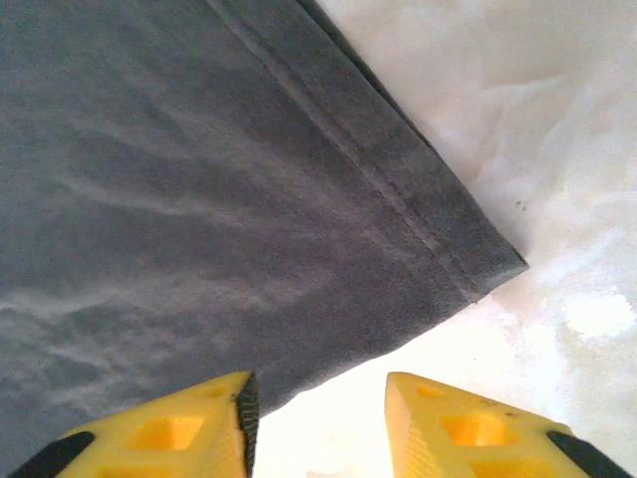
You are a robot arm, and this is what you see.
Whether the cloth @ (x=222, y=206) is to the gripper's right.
No
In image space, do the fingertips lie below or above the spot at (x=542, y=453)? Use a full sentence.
The fingertips appear above the spot at (x=542, y=453) in the frame.
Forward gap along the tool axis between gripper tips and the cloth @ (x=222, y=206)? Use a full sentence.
Ignoring sideways offset, the cloth @ (x=222, y=206) is ahead of the fingertips along the gripper's pointing direction by 8.1 cm.
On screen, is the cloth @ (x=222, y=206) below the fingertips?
No.
